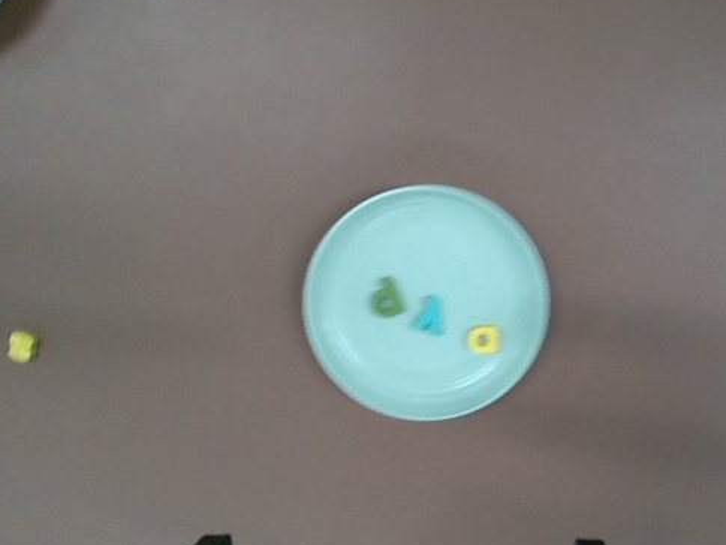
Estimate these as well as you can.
Ignore everything else; how wide is the blue plate @ (428, 286)? (Unit: cm) A rough figure will do.
~20 cm.
